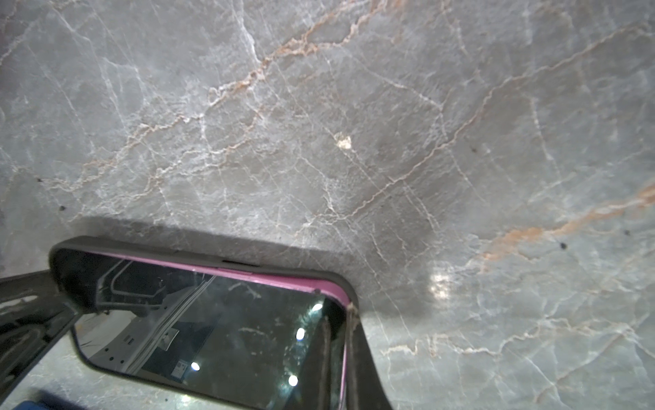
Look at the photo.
Q: In three-dimensional space, how far apart are the spot at pixel 567,146 and the phone case at pixel 159,257?
A. 17.5 cm
B. 27.4 cm
C. 11.2 cm
A: A
Q: Compute the depth of the phone case at pixel 159,257 in camera coordinates.
A. 6.3 cm
B. 11.2 cm
C. 20.0 cm
A: B
Q: the depth at the spot at pixel 481,163?
A. 4.3 cm
B. 8.6 cm
C. 2.1 cm
D. 1.0 cm
A: B
Q: Please report the distance between the lens and the spot at pixel 68,199.
A. 11.9 cm
B. 22.3 cm
A: A
